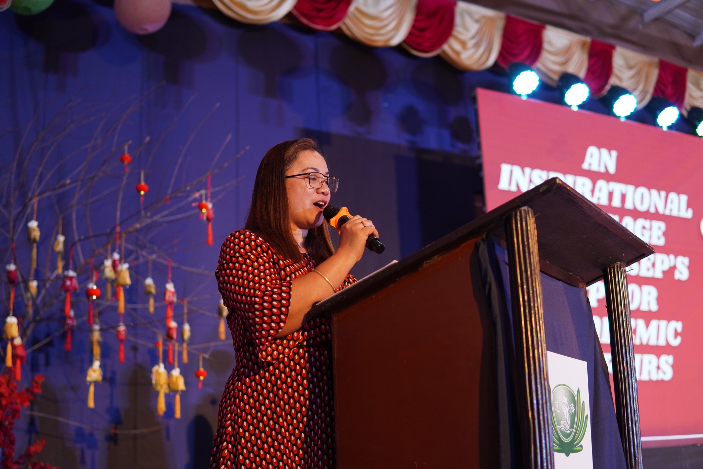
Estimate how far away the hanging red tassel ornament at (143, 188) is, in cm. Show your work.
Opposite edges: (141, 170), (141, 202)
True span ~ 17.8 cm
Span in pixels = 202 - 170 = 32 px
Focal length ~ 640 px
Depth = focal length * true span / span in pixels = 640 * 17.8 / 32 = 356.0 cm
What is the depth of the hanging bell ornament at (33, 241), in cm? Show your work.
Opposite edges: (33, 219), (33, 278)
True span ~ 29.6 cm
Span in pixels = 278 - 219 = 59 px
Depth = focal length * true span / span in pixels = 640 * 29.6 / 59 = 321.1 cm
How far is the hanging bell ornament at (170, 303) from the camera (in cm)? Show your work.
Opposite edges: (172, 282), (167, 326)
True span ~ 23.5 cm
Span in pixels = sqrt((172 - 167)**2 + (326 - 282)**2) = 44 px
Depth = focal length * true span / span in pixels = 640 * 23.5 / 44 = 341.8 cm
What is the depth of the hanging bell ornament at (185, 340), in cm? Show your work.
Opposite edges: (186, 321), (186, 363)
True span ~ 23.0 cm
Span in pixels = 363 - 321 = 42 px
Depth = focal length * true span / span in pixels = 640 * 23.0 / 42 = 350.5 cm
